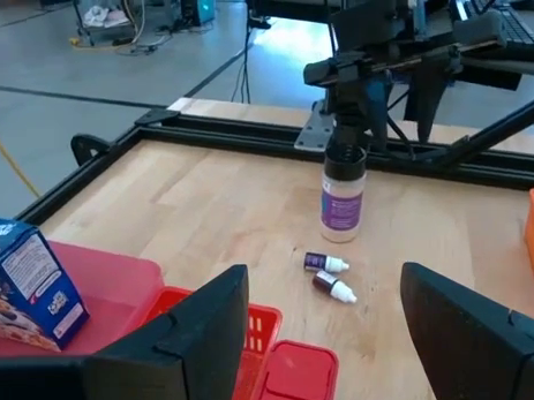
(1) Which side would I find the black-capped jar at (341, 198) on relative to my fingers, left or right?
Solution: Right, judging by the image.
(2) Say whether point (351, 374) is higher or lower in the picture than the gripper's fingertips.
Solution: In the picture, point (351, 374) appears lower than the gripper's fingertips.
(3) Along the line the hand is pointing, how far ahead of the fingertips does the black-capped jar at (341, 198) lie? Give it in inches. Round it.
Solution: 12 inches from the fingertips.
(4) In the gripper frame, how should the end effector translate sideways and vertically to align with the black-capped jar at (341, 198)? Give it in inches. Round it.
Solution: Move 2 inches right and 3 inches down.
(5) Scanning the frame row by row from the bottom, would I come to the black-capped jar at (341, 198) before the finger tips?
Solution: No.
